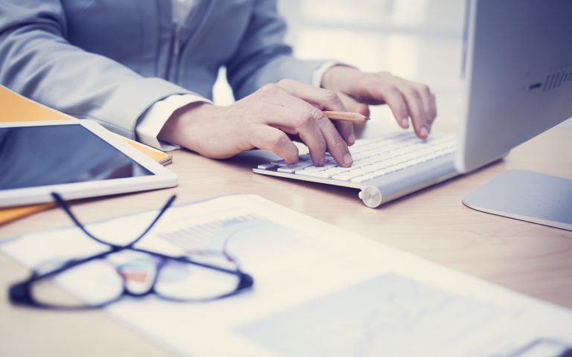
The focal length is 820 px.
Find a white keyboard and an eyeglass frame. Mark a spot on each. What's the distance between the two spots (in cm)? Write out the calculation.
White keyboard: at (369, 158), depth ≈ 77.7 cm
Eyeglass frame: at (26, 285), depth ≈ 51.3 cm
Gap in the image plane ≈ 25.8 cm
Depth gap = 77.7 - 51.3 = 26.4 cm
Total distance = √(gap in the image plane² + depth gap²) = √(25.8² + 26.4²) = 36.9 cm
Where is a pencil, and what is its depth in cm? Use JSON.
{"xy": [345, 116], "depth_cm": 77.2}
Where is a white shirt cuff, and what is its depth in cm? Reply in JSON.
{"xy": [161, 118], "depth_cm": 81.3}
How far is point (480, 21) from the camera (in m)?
0.579
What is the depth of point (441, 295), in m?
0.531
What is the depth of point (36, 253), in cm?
55.0
